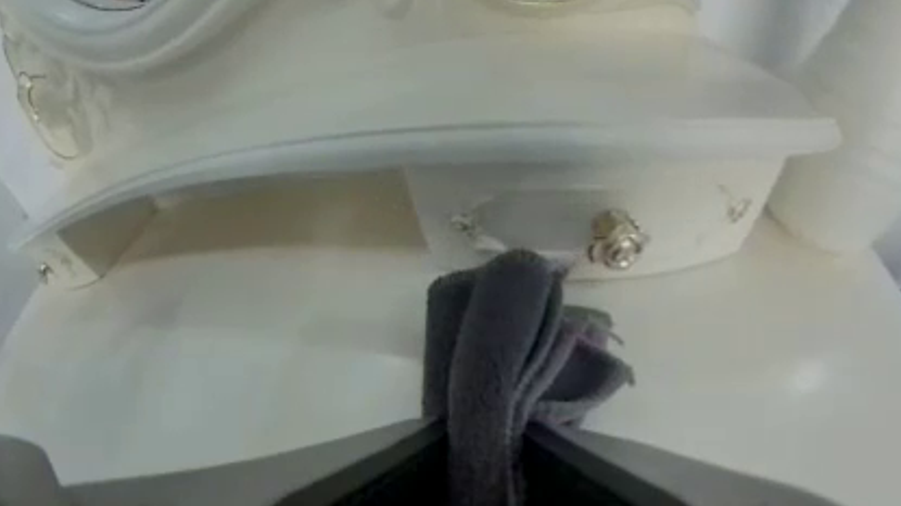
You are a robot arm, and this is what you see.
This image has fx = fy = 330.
the drawer knob - width (cm): 2
the folded dark cloth observed depth (cm): 11
